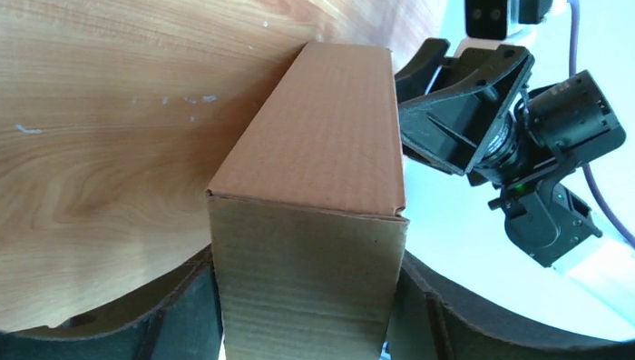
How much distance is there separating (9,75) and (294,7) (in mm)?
157

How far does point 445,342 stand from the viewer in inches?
3.03

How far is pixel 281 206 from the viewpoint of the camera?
0.324 ft

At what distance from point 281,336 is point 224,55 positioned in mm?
123

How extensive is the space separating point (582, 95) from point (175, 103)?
12.88 inches

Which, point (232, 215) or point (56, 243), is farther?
point (56, 243)

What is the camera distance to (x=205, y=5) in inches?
6.25

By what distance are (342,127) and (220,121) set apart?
0.073m

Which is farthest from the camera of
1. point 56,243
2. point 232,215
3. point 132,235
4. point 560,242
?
point 560,242

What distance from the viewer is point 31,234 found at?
0.376 ft

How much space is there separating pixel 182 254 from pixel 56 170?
79 millimetres

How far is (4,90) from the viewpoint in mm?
100

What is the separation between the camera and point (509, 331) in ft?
0.224

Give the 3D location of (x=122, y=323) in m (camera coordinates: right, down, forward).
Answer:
(-0.035, 0.026, 0.068)

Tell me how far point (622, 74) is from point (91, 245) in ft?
2.540

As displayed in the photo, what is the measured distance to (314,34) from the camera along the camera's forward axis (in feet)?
0.834

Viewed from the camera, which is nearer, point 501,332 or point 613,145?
point 501,332

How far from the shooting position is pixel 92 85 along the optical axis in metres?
0.122

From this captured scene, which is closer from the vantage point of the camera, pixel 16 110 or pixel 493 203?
pixel 16 110

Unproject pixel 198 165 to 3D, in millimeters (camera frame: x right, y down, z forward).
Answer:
(-55, -6, 180)

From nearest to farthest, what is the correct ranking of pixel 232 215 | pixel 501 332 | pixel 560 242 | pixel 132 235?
pixel 501 332
pixel 232 215
pixel 132 235
pixel 560 242

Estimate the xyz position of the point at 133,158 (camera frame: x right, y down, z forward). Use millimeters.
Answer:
(-69, -8, 144)

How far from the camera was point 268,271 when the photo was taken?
0.356ft
